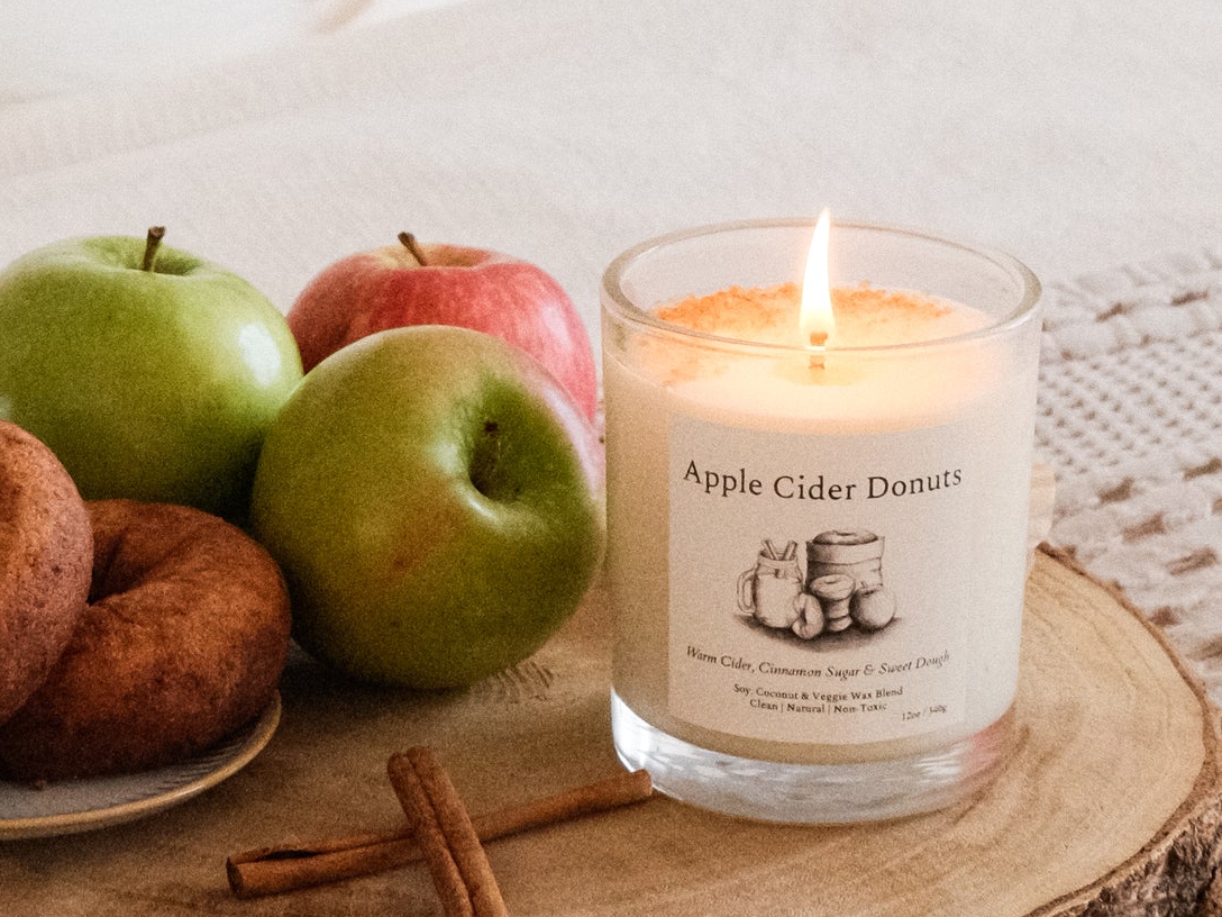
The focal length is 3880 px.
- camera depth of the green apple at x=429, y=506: 75.4 cm
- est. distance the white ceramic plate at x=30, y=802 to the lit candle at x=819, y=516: 15.5 cm
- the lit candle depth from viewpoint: 72.5 cm
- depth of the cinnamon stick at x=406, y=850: 71.1 cm
